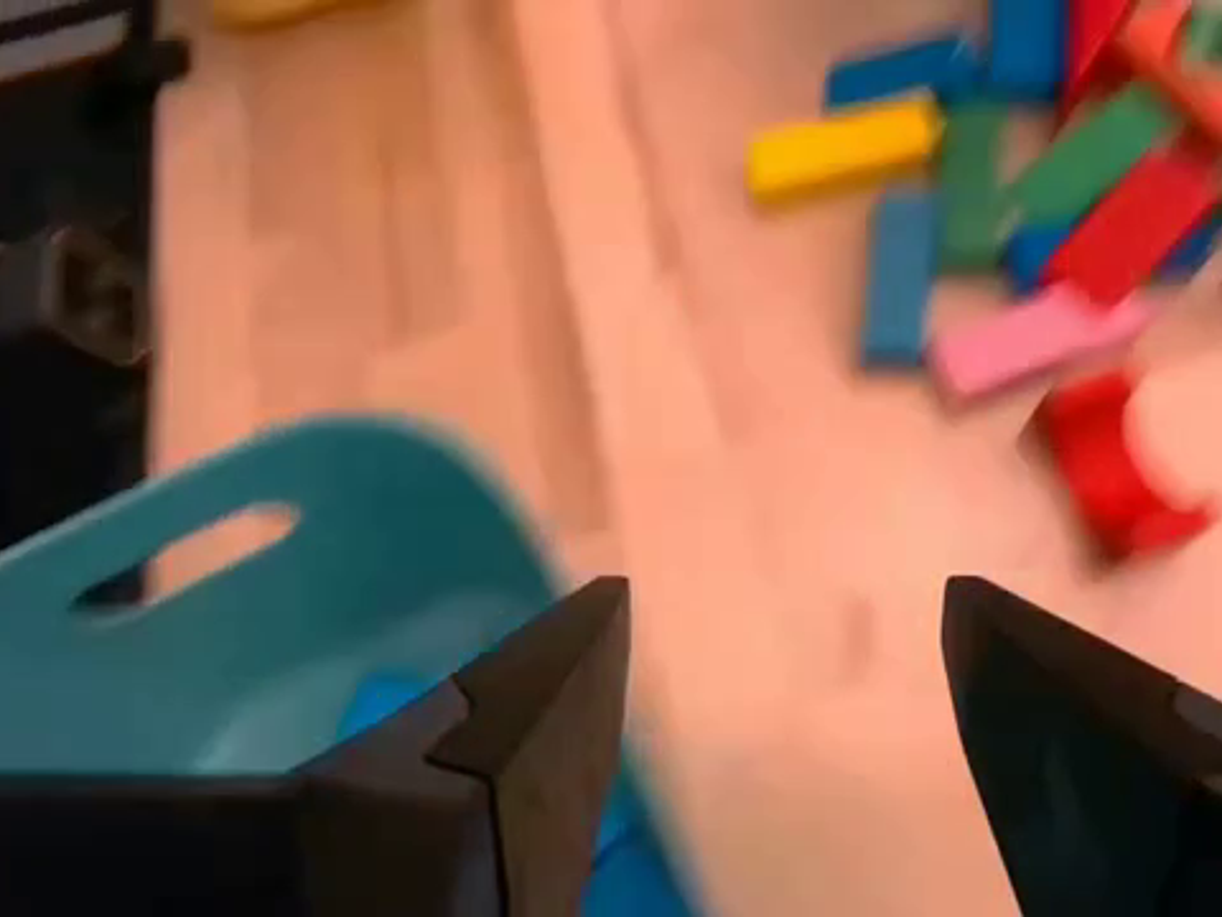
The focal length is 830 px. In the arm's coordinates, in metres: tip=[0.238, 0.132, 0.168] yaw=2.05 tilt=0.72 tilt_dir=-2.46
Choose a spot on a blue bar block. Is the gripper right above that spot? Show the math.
Blue bar block: pixel (910, 207)
Spot straight below the gripper: (832, 695)
Error right in the picture ~ 0.039 m
Error up in the picture ~ 0.183 m
Picture right, in the arm's axes = (cos(yaw), sin(yaw)) = (cos(2.05), sin(2.05)) = (-0.461, 0.887)
Picture up, in the arm's axes = (-sin(yaw), cos(yaw)) = (-0.887, -0.461)
Move = error right * picture right + error up * picture up = 0.039 * (-0.461, 0.887) + 0.183 * (-0.887, -0.461) = (-0.180, -0.050) m
Goal = tip + move = (0.238, 0.132) + (-0.180, -0.050) = (0.058, 0.082) m
Length of the move = sqrt((-0.180)**2 + (-0.050)**2) = 0.187 m
Lined up (within 0.02 m)? 0.187 >= 0.02, so no
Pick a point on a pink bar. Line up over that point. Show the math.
Pink bar: pixel (1055, 329)
Spot straight below the gripper: (832, 695)
Error right in the picture ~ 0.086 m
Error up in the picture ~ 0.127 m
Picture right, in the arm's axes = (cos(yaw), sin(yaw)) = (cos(2.05), sin(2.05)) = (-0.461, 0.887)
Picture up, in the arm's axes = (-sin(yaw), cos(yaw)) = (-0.887, -0.461)
Move = error right * picture right + error up * picture up = 0.086 * (-0.461, 0.887) + 0.127 * (-0.887, -0.461) = (-0.152, 0.018) m
Goal = tip + move = (0.238, 0.132) + (-0.152, 0.018) = (0.086, 0.150) m
Length of the move = sqrt((-0.152)**2 + 0.018**2) = 0.153 m
Lined up before the move (within 0.02 m)? 0.153 >= 0.02, so no
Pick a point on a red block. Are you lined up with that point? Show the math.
Red block: pixel (1164, 199)
Spot straight below the gripper: (832, 695)
Error right in the picture ~ 0.124 m
Error up in the picture ~ 0.165 m
Picture right, in the arm's axes = (cos(yaw), sin(yaw)) = (cos(2.05), sin(2.05)) = (-0.461, 0.887)
Picture up, in the arm's axes = (-sin(yaw), cos(yaw)) = (-0.887, -0.461)
Move = error right * picture right + error up * picture up = 0.124 * (-0.461, 0.887) + 0.165 * (-0.887, -0.461) = (-0.204, 0.034) m
Goal = tip + move = (0.238, 0.132) + (-0.204, 0.034) = (0.034, 0.166) m
Length of the move = sqrt((-0.204)**2 + 0.034**2) = 0.207 m
Lined up (within 0.02 m)? 0.207 >= 0.02, so no
